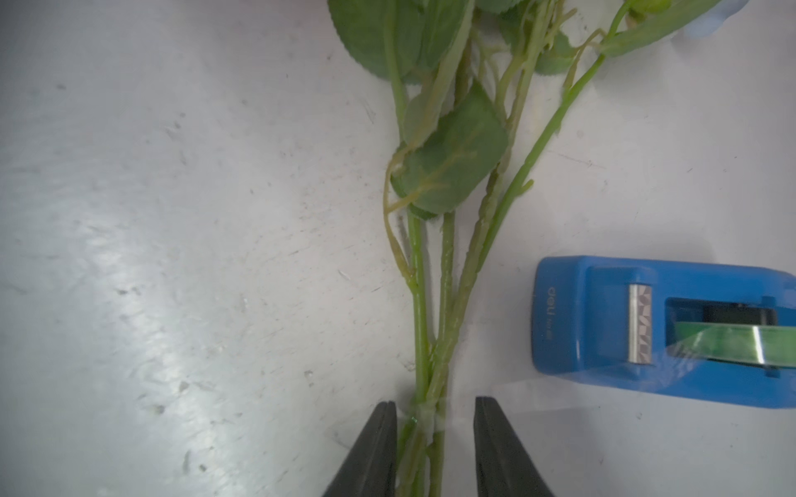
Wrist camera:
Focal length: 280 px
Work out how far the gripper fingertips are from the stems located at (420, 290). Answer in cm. About 4.0 cm
